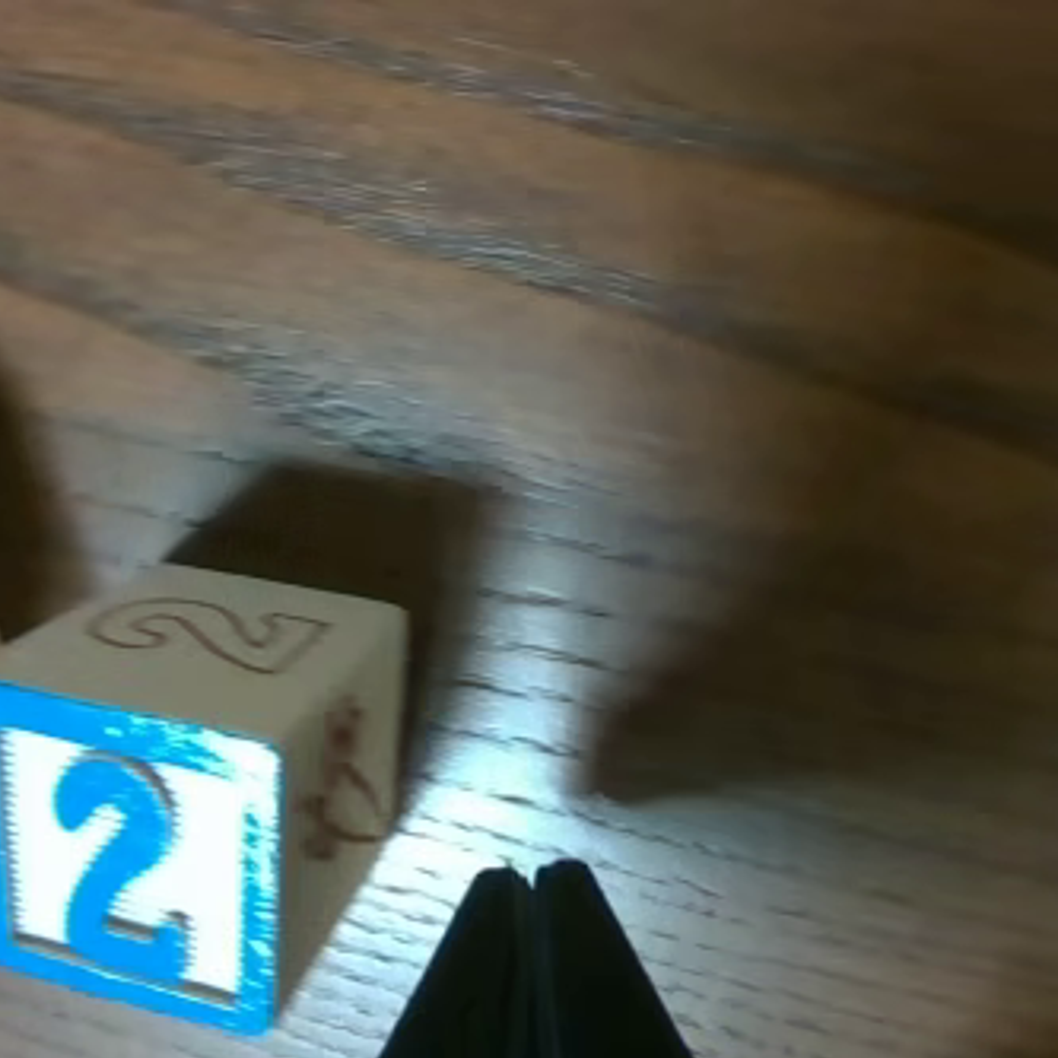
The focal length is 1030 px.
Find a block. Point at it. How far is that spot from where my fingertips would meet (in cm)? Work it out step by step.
Where the fingertips would meet: at (515, 945), depth ≈ 9.5 cm
Block: at (179, 729), depth ≈ 8.0 cm
Forward = object depth - fingertip depth = 8.0 - 9.5 = -1.5 cm
Right of the fingertips ≈ -2.6 cm
Down from the fingertips ≈ -2.2 cm
Distance = sqrt(forward^2 + right^2 + down^2) = sqrt((-1.5)^2 + (-2.6)^2 + (-2.2)^2) = 3.7 cm
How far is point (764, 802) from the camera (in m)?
0.103
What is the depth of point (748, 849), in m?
0.105
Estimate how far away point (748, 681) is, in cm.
9.9
